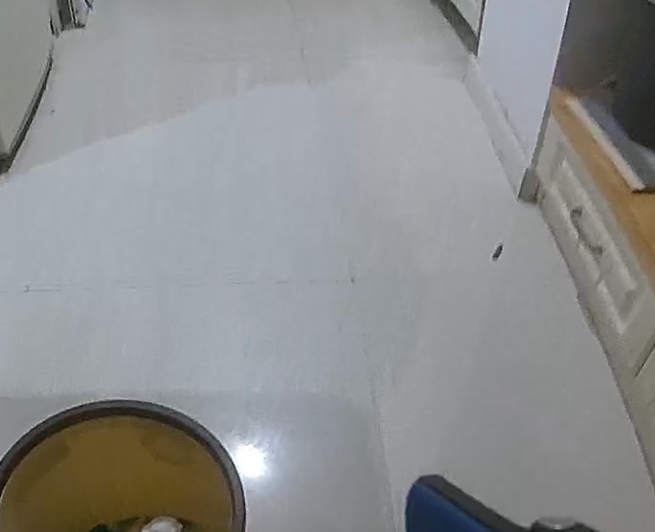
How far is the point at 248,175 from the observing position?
4.533ft

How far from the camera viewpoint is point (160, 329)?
3.567 feet

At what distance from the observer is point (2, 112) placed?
4.244 feet

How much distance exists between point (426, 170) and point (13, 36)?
2.973ft

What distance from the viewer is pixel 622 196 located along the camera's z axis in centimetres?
101.5

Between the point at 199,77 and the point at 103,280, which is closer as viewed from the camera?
the point at 103,280

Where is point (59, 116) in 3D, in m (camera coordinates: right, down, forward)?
(-0.592, -0.346, 1.509)

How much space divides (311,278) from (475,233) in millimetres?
332

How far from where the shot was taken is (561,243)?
1259 millimetres

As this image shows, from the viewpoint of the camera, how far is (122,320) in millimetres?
1094

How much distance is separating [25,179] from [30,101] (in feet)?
0.81

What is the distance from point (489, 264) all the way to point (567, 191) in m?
0.19

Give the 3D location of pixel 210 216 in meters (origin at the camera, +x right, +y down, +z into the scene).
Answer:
(-0.211, -0.090, 1.285)

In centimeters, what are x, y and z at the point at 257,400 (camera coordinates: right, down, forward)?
(-9.9, 19.2, 100.9)

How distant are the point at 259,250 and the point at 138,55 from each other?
80.3cm

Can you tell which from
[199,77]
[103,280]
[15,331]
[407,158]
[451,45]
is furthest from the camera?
[451,45]

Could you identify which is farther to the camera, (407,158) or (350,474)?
(407,158)

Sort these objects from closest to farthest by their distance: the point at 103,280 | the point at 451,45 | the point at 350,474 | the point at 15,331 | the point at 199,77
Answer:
1. the point at 350,474
2. the point at 15,331
3. the point at 103,280
4. the point at 199,77
5. the point at 451,45

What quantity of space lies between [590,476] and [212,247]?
2.381ft

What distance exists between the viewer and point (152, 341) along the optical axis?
106.8 cm

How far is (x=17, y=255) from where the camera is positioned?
1184mm

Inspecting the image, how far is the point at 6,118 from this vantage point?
1.32m

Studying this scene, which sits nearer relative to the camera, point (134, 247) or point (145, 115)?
point (134, 247)
